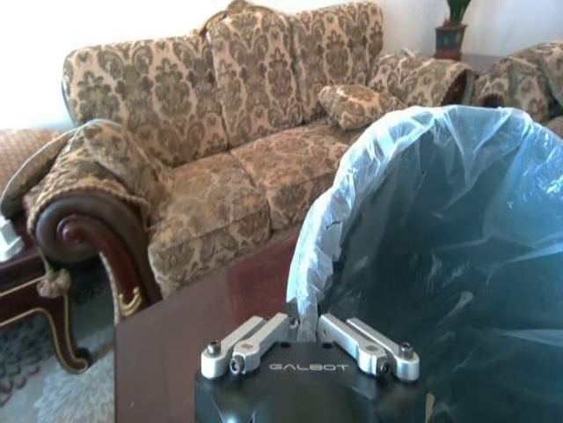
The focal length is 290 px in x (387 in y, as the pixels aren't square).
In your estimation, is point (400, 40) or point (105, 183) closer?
point (105, 183)

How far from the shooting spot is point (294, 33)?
1803mm

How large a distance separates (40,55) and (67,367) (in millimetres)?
1192

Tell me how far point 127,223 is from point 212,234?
0.32m

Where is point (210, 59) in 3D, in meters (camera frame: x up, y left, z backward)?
(0.663, 0.427, -1.619)

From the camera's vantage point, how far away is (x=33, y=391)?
121.7 centimetres

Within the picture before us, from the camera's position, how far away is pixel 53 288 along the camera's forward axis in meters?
1.03

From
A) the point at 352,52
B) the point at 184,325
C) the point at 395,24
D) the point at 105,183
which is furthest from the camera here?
the point at 395,24

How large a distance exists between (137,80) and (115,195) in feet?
2.02

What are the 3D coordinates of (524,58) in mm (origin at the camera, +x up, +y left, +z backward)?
(635, -1291, -1539)

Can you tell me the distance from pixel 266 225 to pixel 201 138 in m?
0.62

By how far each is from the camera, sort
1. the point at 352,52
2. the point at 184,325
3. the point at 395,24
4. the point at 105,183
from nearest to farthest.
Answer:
the point at 184,325
the point at 105,183
the point at 352,52
the point at 395,24

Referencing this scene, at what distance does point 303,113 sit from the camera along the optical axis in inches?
73.96

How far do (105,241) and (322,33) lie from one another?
60.68 inches

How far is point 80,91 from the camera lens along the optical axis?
53.30 inches

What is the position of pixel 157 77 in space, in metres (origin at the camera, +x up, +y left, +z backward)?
(0.541, 0.673, -1.495)

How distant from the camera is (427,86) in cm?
169.0

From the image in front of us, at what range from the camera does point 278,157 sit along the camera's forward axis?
148.5 cm

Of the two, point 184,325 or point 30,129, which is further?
point 30,129

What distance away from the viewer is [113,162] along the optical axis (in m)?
1.11

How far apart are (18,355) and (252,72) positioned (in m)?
1.60

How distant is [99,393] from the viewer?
1165 millimetres
